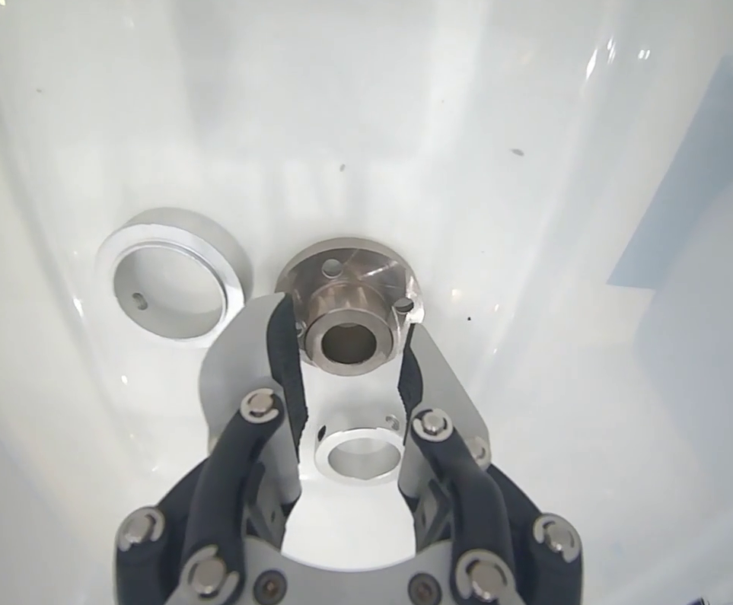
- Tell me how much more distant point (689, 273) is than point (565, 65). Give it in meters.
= 0.039
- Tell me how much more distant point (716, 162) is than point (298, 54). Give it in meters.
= 0.021
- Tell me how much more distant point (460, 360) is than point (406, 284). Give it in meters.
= 0.032
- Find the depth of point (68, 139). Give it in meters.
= 0.106
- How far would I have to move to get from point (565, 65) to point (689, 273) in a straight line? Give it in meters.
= 0.097
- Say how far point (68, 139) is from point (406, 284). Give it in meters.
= 0.115
